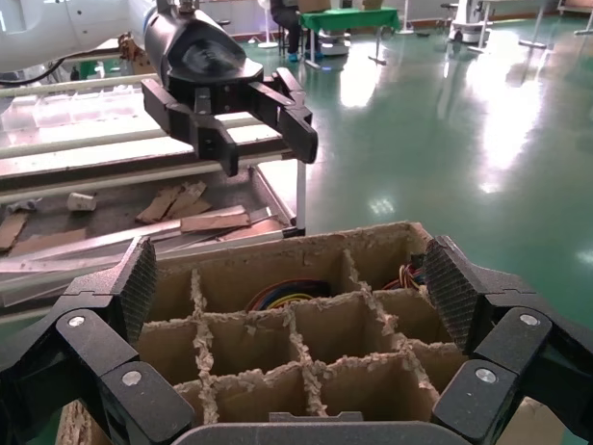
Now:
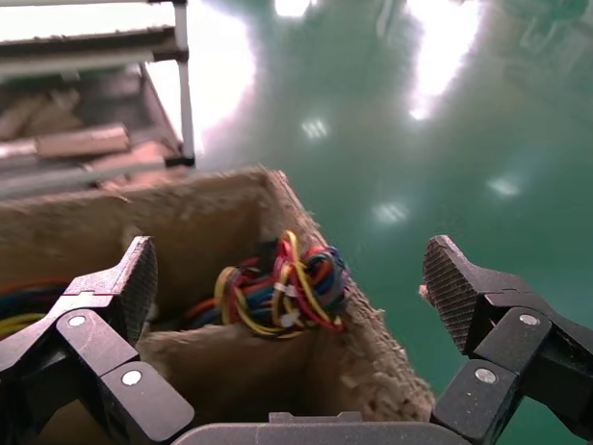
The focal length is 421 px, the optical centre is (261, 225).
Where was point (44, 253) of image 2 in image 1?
[302, 263]
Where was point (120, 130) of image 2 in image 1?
[241, 210]
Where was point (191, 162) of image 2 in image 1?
[302, 232]
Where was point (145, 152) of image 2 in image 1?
[262, 226]
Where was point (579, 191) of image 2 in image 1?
out of view
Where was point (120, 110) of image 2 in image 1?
[237, 195]
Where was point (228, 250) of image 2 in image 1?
[387, 265]
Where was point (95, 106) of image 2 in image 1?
[218, 193]
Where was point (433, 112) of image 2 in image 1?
[503, 185]
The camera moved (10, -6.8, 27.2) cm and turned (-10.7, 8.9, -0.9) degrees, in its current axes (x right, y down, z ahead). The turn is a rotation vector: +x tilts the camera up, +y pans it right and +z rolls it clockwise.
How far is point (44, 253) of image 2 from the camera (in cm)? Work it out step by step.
Same point in image 1: (302, 263)
Lens distortion: small
Corrected for the turn = (302, 263) rotated by (10.7, -8.9, 0.9) degrees = (236, 184)
Shift in x = 236 - 44 = 192 px
Pixels from centre = 236 - 261 = -25 px
Depth = (focal length * move right - pixels from centre * move ahead) / shift = (421 * 10 - (-25) * 27.2) / 192 = (4210 - (-680)) / 192 = 4890 / 192 = 25.5 cm
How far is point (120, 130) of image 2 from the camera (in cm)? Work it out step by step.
Same point in image 1: (241, 210)
Lens distortion: small
Corrected for the turn = (241, 210) rotated by (10.7, -8.9, 0.9) degrees = (174, 128)
Shift in x = 174 - 120 = 54 px
Pixels from centre = 174 - 261 = -87 px
Depth = (focal length * move right - pixels from centre * move ahead) / shift = (421 * 10 - (-87) * 27.2) / 54 = (4210 - (-2366.4)) / 54 = 6576.4 / 54 = 121.8 cm
